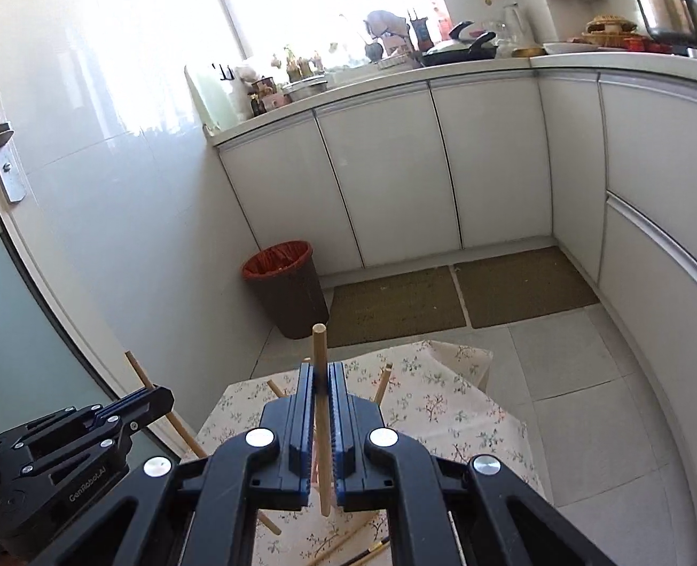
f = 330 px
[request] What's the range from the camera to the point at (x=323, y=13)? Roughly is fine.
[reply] 126 cm
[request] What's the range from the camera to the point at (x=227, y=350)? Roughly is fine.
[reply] 100 cm
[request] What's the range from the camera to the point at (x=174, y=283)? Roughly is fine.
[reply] 81 cm
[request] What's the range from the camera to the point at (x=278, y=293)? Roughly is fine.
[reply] 109 cm
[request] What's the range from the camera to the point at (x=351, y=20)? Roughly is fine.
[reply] 127 cm
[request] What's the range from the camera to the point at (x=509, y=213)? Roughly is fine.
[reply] 114 cm
